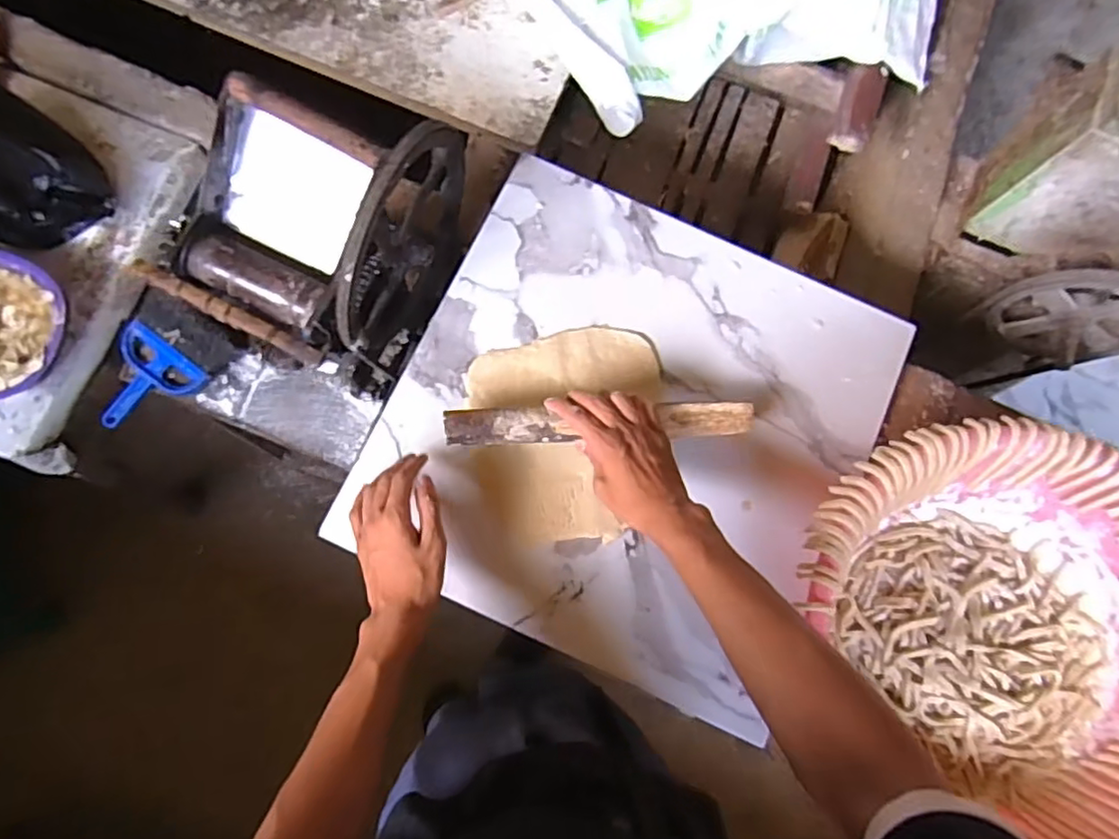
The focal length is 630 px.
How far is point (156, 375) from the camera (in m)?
0.869
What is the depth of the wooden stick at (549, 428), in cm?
62.0
